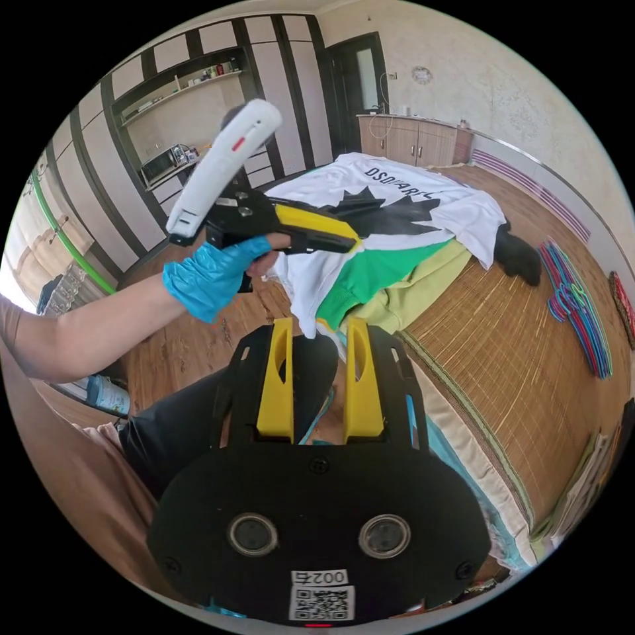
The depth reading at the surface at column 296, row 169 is 2643mm.
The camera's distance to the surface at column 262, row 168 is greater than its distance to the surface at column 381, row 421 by 2313mm.
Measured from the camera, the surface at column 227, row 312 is 1262mm away.
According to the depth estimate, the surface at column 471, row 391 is 242mm from the camera.
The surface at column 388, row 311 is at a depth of 317mm.
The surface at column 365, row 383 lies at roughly 75mm from the camera.
